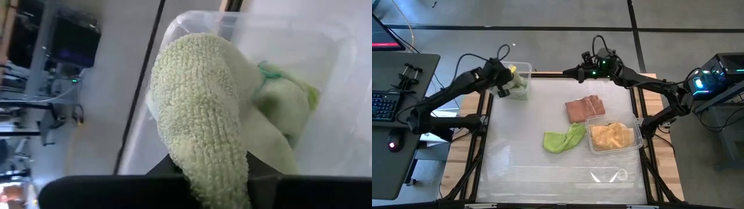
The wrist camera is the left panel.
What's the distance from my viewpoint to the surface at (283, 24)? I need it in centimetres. ~30.0 cm
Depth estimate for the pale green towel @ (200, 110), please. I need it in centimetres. ~7.7 cm
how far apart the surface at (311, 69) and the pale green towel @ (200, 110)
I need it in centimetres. ~26.9 cm
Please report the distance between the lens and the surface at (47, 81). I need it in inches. ~99.0 in
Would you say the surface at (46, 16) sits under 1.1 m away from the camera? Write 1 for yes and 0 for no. 0
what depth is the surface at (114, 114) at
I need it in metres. ~2.116 m
